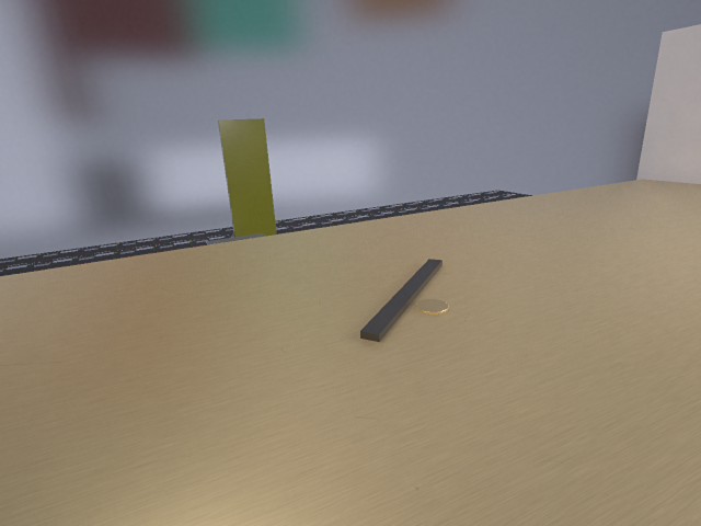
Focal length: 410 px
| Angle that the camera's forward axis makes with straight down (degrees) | 71 |
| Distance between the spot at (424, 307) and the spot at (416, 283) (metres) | 0.04 |
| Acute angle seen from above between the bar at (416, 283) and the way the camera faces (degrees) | 27 |
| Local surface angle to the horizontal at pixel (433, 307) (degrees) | 2 |
